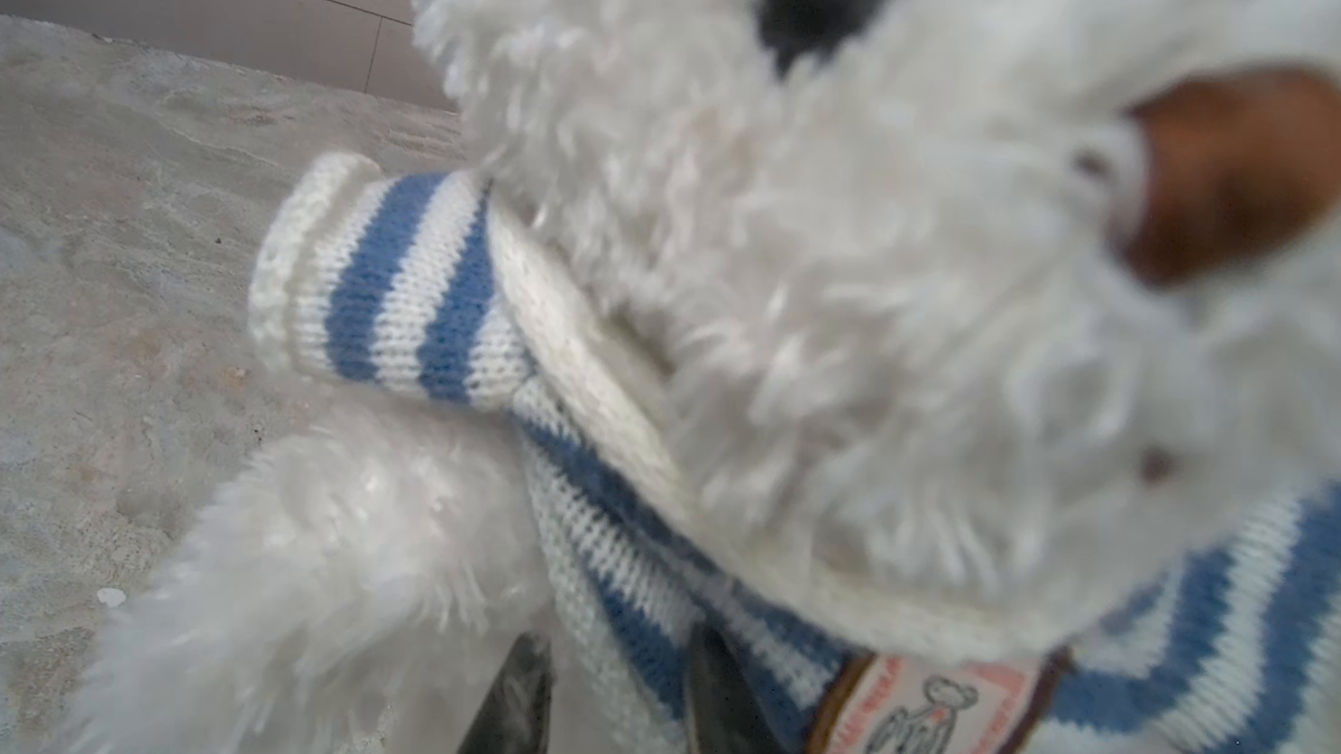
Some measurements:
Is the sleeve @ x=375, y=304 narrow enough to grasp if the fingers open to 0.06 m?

Yes.

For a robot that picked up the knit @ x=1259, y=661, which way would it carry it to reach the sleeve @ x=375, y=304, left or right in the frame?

left

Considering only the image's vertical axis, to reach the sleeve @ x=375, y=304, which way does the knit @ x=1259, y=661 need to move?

up

